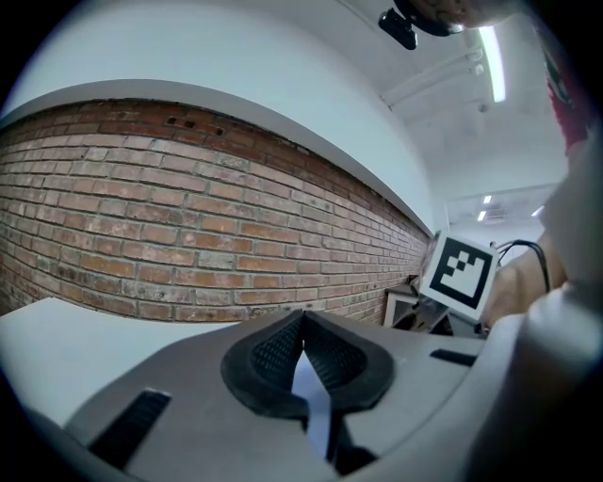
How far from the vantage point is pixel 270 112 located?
0.400 meters

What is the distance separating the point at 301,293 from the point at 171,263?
48.3 centimetres

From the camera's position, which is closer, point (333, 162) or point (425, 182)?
point (333, 162)

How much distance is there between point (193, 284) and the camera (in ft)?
1.216

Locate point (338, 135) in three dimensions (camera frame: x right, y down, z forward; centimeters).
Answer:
(17.7, -50.3, 57.4)

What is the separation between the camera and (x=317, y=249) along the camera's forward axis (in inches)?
25.33

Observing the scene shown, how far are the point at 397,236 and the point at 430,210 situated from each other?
1221mm

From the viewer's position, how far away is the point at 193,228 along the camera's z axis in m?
0.381

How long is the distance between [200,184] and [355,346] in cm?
54.6

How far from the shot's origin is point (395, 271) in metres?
1.126

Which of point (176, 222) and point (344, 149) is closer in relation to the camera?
point (176, 222)

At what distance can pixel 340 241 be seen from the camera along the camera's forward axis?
73.1 cm

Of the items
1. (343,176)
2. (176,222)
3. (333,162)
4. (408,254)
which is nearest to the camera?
(176,222)

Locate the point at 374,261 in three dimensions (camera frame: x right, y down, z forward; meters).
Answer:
(0.505, 0.142, 0.915)

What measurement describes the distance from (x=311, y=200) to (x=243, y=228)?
0.330 meters

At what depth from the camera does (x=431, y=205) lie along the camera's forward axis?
1.842 meters

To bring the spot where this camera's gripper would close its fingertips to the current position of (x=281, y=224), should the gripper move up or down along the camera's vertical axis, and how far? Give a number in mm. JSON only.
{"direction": "up", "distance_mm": 117}

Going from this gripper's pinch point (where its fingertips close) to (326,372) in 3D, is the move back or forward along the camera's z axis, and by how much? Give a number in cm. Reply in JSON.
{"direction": "back", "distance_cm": 4.1}

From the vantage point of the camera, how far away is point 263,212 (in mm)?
511

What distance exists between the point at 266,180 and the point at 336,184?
1.322 ft

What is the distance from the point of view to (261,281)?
49.2 cm

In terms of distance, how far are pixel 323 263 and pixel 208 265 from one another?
47.4 centimetres

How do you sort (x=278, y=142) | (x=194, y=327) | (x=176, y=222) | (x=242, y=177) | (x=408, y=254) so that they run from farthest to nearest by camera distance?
1. (x=408, y=254)
2. (x=278, y=142)
3. (x=242, y=177)
4. (x=176, y=222)
5. (x=194, y=327)

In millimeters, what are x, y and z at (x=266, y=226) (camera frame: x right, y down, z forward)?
(-129, -53, 514)

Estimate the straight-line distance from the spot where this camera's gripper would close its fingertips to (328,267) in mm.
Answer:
583

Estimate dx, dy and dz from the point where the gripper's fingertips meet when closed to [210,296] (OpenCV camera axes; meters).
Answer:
(-0.299, 0.125, 0.286)

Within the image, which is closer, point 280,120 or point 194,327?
point 194,327
